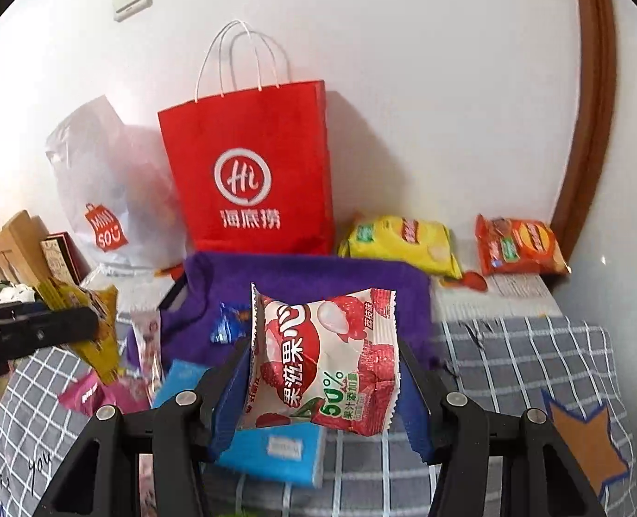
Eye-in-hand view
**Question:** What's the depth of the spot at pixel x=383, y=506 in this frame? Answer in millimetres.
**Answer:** Approximately 166 millimetres

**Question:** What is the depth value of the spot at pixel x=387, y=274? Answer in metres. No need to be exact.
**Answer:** Approximately 0.38 metres

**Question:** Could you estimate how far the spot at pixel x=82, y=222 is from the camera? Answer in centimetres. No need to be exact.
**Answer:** Approximately 40 centimetres

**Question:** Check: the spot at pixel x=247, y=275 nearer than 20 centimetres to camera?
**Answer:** Nope

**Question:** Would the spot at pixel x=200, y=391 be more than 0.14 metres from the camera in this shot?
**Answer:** Nope

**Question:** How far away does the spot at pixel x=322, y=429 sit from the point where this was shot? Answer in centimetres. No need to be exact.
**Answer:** Approximately 19 centimetres

